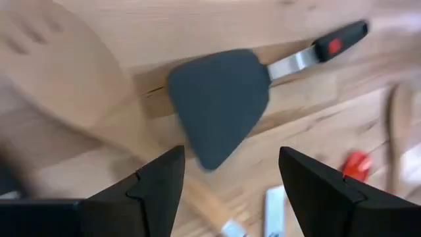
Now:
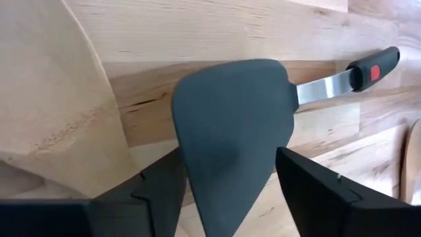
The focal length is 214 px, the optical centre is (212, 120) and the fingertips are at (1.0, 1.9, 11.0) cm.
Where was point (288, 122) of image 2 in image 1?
[261, 94]
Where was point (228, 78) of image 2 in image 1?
[207, 67]
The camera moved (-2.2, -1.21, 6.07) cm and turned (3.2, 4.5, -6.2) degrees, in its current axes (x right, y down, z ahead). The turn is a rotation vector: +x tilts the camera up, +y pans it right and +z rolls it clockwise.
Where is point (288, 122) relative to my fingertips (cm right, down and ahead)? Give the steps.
In image 1: (261, 94)
Lens distortion: small
Corrected for the turn = (261, 94) rotated by (-3.2, -4.5, 6.2) degrees = (245, 111)
Parallax in x = 245 - 288 = -43 px
Pixels from centre = 245 - 212 = 33 px
Depth = (focal length · move right - pixels from centre · move ahead) / parallax = (214 · (-2.2) - 33 · 6.07) / (-43) = (-470.8 - 200.31) / (-43) = -671.11 / (-43) = 15.6 cm
Right of the camera = (x - centre x) · depth / focal length = (288 - 212) · 15.6 / 214 = 5.5 cm
Down from the camera = (y - centre y) · depth / focal length = (122 - 120) · 15.6 / 214 = 0.1 cm
From the fingertips = (right, down, depth) - fingertips = (5.5, 0.1, 15.6) - (1.0, 1.9, 11.0) = (4.5, -1.8, 4.6) cm
Between the fingers? no
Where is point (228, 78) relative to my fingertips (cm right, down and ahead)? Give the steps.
In image 1: (207, 67)
Lens distortion: small
Corrected for the turn = (207, 67) rotated by (-3.2, -4.5, 6.2) degrees = (195, 78)
Parallax in x = 195 - 228 = -33 px
Pixels from centre = 195 - 212 = -17 px
Depth = (focal length · move right - pixels from centre · move ahead) / parallax = (214 · (-2.2) - (-17) · 6.07) / (-33) = (-470.8 - (-103.19)) / (-33) = -367.61 / (-33) = 11.1 cm
Right of the camera = (x - centre x) · depth / focal length = (228 - 212) · 11.1 / 214 = 0.8 cm
Down from the camera = (y - centre y) · depth / focal length = (78 - 120) · 11.1 / 214 = -2.2 cm
From the fingertips = (right, down, depth) - fingertips = (0.8, -2.2, 11.1) - (1.0, 1.9, 11.0) = (-0.2, -4.1, 0.1) cm
Between the fingers? no
